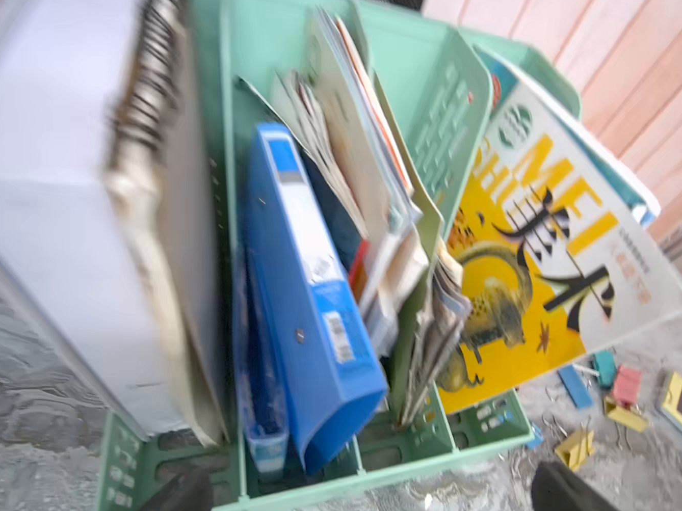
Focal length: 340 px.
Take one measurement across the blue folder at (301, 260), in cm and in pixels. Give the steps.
Actual span ≈ 18.3 cm
Edge pixels: (268, 123), (347, 442)
Span in the image = sqrt((347 - 268)^2 + (442 - 123)^2) = 329 px
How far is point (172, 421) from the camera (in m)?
0.27
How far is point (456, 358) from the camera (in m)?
0.34
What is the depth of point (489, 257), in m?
0.30
